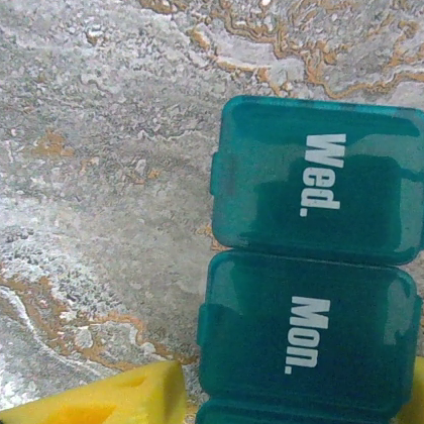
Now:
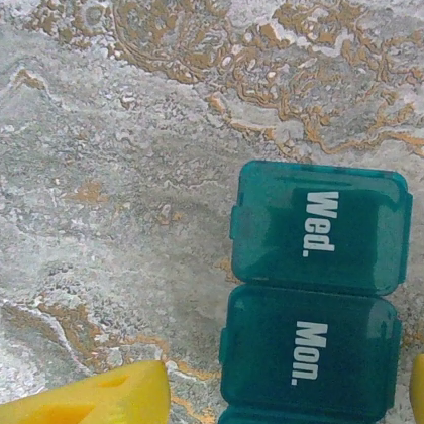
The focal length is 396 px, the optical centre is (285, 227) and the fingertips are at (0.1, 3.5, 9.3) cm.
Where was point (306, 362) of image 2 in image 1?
[303, 346]
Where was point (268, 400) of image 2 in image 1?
[256, 391]
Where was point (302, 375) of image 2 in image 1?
[298, 361]
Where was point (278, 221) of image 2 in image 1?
[269, 171]
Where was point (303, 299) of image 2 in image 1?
[300, 269]
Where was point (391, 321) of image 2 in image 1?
[409, 296]
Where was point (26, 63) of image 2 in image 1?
out of view
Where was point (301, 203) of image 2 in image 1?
[298, 148]
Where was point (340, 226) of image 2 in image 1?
[348, 178]
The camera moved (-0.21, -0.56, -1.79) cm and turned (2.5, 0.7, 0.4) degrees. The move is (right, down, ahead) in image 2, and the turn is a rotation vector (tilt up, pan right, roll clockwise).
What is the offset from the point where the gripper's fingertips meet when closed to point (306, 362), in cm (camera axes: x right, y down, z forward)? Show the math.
In image 1: (303, 346)
Lens distortion: small
Corrected for the turn = (303, 346) rotated by (-2.5, -0.7, -0.4) degrees = (299, 365)
Parallax in x = 299 - 306 = -7 px, too small to triangulate
Depth: about 9.2 cm
Right of the camera = (x - centre x) * depth / focal length = (306 - 285) * 9.2 / 396 = 0.5 cm
Down from the camera = (y - centre y) * depth / focal length = (362 - 227) * 9.2 / 396 = 3.1 cm
From the fingertips = (right, down, depth) - fingertips = (0.5, 3.1, 9.2) - (0.1, 3.5, 9.3) = (0.4, -0.4, -0.1) cm
Is that point where the fingertips would close? yes
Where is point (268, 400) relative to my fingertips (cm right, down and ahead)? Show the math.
In image 1: (256, 391)
Lens distortion: small
Corrected for the turn = (256, 391) rotated by (-2.5, -0.7, -0.4) degrees = (252, 412)
Parallax in x = 252 - 268 = -16 px
Pixels from centre = 252 - 285 = -33 px
Depth = (focal length * move right - pixels from centre * move ahead) / parallax = (396 * (-0.21) - (-33) * (-1.79)) / (-16) = (-83.16 - 59.07) / (-16) = -142.23 / (-16) = 8.9 cm
Right of the camera = (x - centre x) * depth / focal length = (268 - 285) * 8.9 / 396 = -0.4 cm
Down from the camera = (y - centre y) * depth / focal length = (400 - 227) * 8.9 / 396 = 3.9 cm
From the fingertips = (right, down, depth) - fingertips = (-0.4, 3.9, 8.9) - (0.1, 3.5, 9.3) = (-0.5, 0.4, -0.4) cm
Is that point where the fingertips would close? yes
